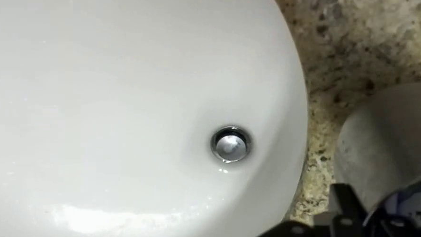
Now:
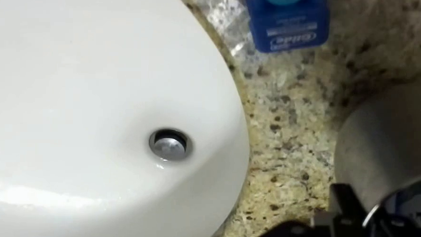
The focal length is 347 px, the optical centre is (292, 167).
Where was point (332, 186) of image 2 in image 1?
on the gripper
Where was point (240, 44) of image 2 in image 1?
out of view
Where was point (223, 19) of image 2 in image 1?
out of view
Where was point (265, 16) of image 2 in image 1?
out of view
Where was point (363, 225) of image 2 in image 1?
on the gripper
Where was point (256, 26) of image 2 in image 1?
out of view
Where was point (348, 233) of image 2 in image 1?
on the gripper
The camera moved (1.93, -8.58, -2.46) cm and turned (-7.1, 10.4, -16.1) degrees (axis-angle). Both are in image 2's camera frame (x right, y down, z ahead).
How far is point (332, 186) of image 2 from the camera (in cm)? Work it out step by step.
Same point in image 1: it moves with the camera, so can't triangulate
Depth by eye: about 16.7 cm
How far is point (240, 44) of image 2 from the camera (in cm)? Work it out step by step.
Same point in image 1: out of view, so can't triangulate
Depth by eye: about 20.0 cm
